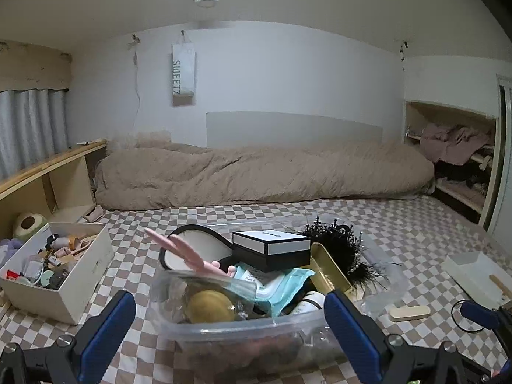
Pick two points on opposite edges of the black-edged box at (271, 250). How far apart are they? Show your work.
True size ≈ 13.6 cm
Edges: (232, 250), (309, 250)
Size in the image = 309 − 232 = 77 px
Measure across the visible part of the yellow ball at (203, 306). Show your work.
True size ≈ 5.8 cm
Edges: (186, 307), (233, 305)
Size in the image = √((233 − 186)² + (307 − 305)²) = 47 px
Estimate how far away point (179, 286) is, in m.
0.28
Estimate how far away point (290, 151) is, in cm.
111.0
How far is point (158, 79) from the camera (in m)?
1.01
